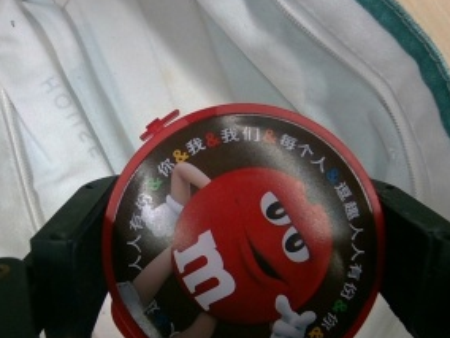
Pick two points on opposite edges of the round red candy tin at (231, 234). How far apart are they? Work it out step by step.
Actual size ~ 6.1 cm
Edges: (105, 234), (382, 234)
Size in the image = 382 - 105 = 277 px
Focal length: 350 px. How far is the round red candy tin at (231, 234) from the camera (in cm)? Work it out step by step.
Distance = focal length * actual size / size in the image = 350 * 6.1 / 277 = 7.7 cm
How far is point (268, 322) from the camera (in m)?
0.075
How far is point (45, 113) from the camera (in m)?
0.194
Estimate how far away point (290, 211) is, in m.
0.074
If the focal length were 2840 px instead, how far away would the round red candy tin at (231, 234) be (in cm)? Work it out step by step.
Distance = focal length * actual size / size in the image = 2840 * 6.1 / 277 = 62.5 cm
